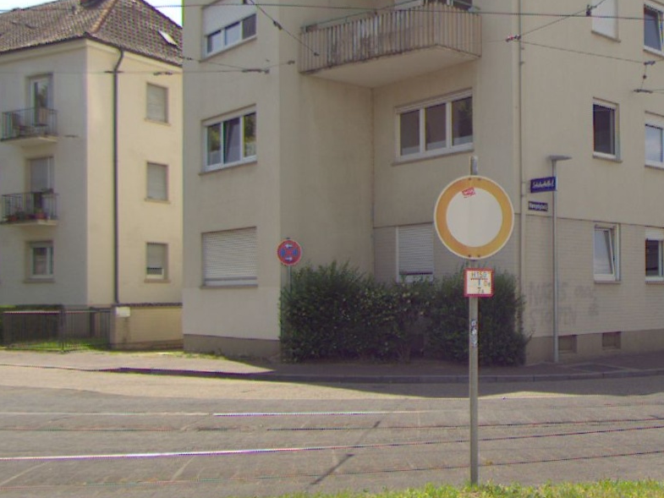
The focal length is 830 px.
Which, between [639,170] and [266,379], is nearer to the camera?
[266,379]

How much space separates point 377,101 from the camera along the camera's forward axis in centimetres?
2223

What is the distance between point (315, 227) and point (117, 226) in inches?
514

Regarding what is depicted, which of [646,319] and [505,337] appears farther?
[646,319]

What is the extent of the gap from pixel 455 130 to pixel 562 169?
18.2ft

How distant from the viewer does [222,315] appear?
22.8m

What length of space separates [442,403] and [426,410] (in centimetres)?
53

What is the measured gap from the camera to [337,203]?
2192 centimetres

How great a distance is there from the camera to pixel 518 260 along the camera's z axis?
59.9ft

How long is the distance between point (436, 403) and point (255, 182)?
11208 millimetres

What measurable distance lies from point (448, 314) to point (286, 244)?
4.67 m

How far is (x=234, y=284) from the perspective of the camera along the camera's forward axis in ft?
73.6

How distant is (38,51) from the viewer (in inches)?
1292

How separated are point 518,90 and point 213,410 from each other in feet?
34.3

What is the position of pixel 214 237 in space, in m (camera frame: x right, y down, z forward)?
(-3.04, -0.30, 23.56)

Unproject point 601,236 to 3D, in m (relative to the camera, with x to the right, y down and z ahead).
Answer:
(6.93, -0.34, 20.70)

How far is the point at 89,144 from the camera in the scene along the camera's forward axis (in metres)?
31.5

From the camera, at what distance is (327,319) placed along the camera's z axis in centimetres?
1986

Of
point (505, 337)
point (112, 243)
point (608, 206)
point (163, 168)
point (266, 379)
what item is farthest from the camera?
point (163, 168)

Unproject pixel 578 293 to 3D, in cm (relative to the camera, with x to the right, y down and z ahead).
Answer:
(601, 104, 1964)

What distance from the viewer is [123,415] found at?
11.4m

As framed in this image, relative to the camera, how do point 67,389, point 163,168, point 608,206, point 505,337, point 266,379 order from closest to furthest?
point 67,389 < point 266,379 < point 505,337 < point 608,206 < point 163,168

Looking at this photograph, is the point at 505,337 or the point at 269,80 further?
the point at 269,80
